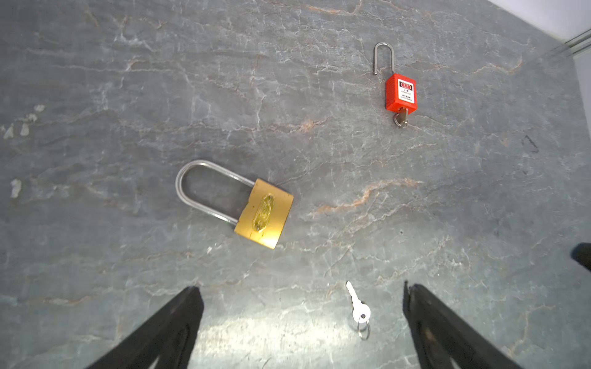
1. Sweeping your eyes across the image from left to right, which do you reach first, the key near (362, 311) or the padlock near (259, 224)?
The padlock.
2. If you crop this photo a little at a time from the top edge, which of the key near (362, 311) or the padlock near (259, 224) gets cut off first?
The padlock.
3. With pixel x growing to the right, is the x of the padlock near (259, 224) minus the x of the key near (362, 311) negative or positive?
Negative.
